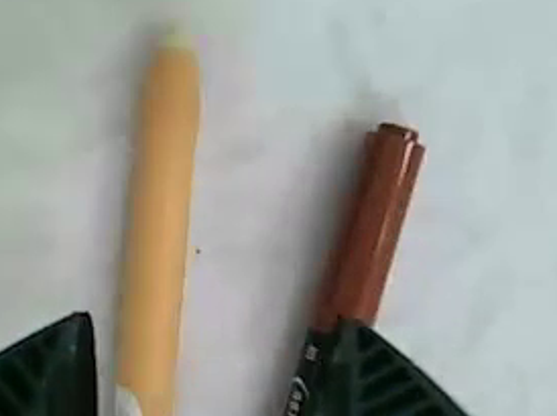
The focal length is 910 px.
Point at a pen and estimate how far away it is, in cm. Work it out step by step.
Position in the image: (145, 299)
Edge pixels: (117, 360), (174, 366)
Size in the image = √((174 − 117)² + (366 − 360)²) = 57 px
Actual size ≈ 1.1 cm
Depth = focal length × actual size ÷ size in the image = 910 × 1.1 ÷ 57 = 17.6 cm
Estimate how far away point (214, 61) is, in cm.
17.0
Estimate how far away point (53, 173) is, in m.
0.17
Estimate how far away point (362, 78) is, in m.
0.17
